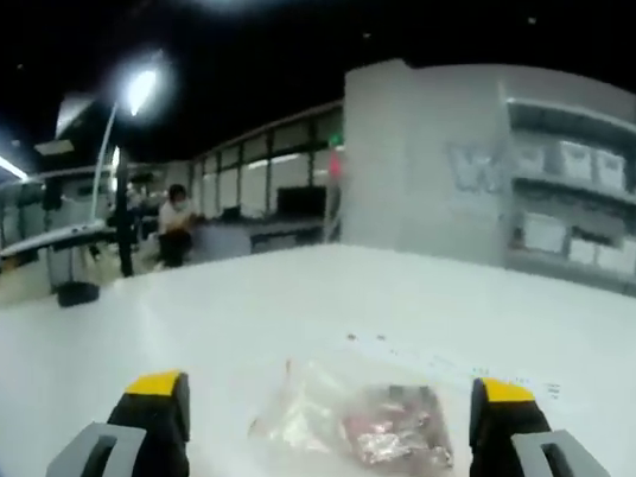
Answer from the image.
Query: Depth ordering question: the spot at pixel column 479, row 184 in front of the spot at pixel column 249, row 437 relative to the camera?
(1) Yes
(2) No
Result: (2) No
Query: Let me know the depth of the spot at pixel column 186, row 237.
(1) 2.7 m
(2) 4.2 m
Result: (1) 2.7 m
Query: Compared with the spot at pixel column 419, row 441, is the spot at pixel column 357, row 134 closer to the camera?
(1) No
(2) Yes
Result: (1) No
